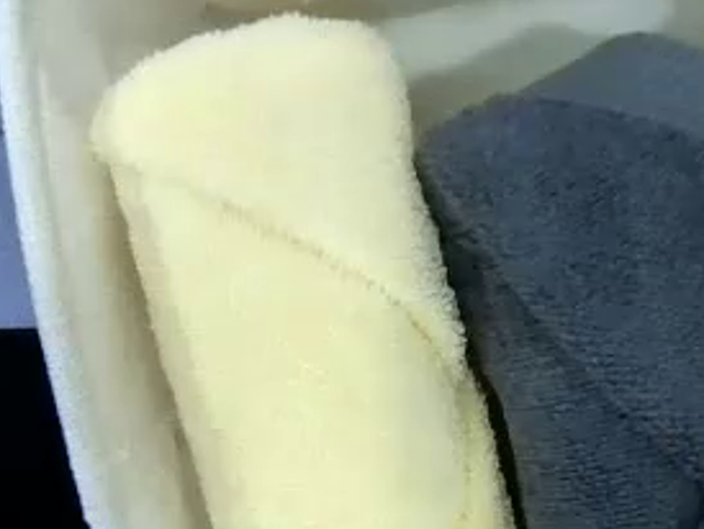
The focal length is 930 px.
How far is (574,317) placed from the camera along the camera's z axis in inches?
7.63

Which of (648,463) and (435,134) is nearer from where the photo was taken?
(648,463)

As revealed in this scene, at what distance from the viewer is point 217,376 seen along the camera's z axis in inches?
7.61

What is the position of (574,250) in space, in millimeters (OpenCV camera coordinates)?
(46, -3, 192)

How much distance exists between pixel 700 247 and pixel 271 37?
0.10 m

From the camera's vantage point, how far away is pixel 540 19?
0.26 meters

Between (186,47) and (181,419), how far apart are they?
0.267ft

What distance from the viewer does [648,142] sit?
0.19 meters

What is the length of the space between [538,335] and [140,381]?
0.09 m

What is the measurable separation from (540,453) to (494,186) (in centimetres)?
6.1

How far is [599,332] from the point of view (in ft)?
0.63

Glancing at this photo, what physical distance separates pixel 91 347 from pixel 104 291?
0.042 feet

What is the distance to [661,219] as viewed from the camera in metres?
0.18

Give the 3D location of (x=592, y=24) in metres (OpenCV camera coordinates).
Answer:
(0.066, -0.070, 0.254)

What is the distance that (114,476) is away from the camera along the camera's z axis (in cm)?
20.3

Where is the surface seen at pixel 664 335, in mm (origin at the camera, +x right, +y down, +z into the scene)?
(65, 14, 188)

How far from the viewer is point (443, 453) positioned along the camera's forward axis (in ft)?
0.66

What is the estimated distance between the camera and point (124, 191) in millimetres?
192

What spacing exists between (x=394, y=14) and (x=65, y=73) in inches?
4.07
